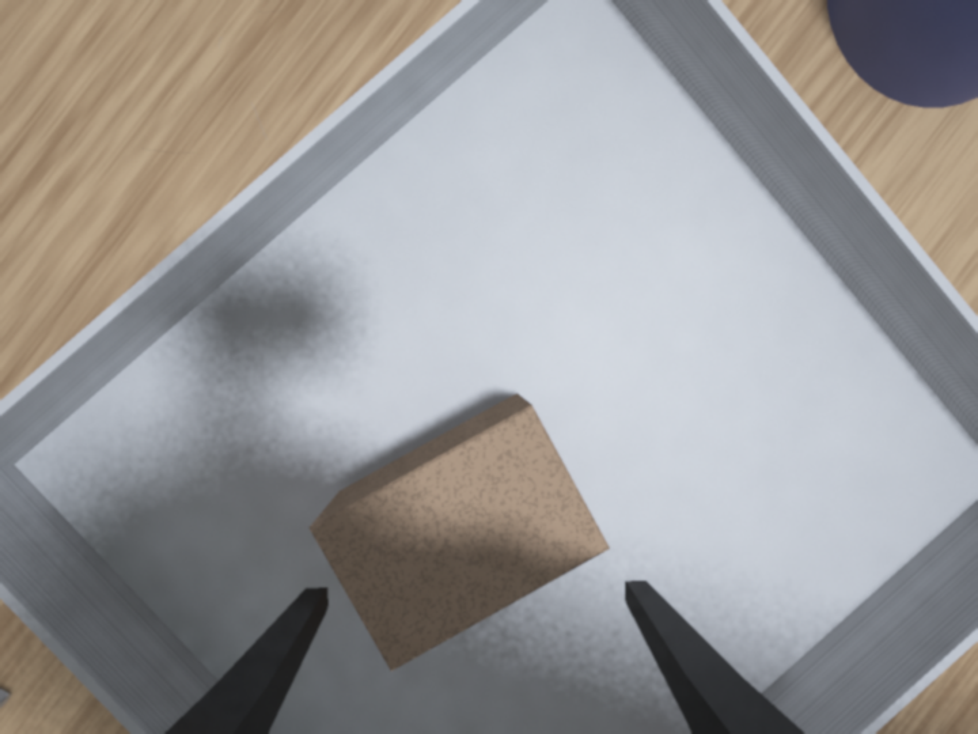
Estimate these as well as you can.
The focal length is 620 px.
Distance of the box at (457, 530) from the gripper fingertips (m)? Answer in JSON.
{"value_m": 0.022}

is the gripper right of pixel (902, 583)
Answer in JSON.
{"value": false}

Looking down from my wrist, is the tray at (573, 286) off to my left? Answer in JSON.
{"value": false}

